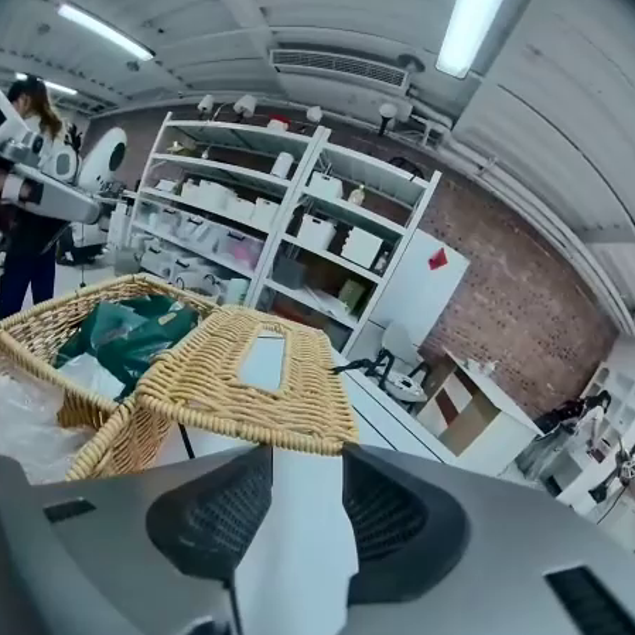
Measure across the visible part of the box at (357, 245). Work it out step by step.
Physical span ≈ 27.9 cm
Edge pixels: (345, 239), (377, 255)
Span in pixels = sqrt((377 - 345)^2 + (255 - 239)^2) = 36 px
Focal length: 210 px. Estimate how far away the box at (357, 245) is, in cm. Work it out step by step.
Distance from the camera = focal length * physical span / span in pixels = 210 * 27.9 / 36 = 162.8 cm
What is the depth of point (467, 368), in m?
1.61
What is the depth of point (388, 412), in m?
0.37
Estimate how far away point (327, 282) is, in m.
2.31
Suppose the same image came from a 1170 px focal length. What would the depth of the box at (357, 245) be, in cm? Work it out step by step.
Distance from the camera = focal length * physical span / span in pixels = 1170 * 27.9 / 36 = 906.8 cm
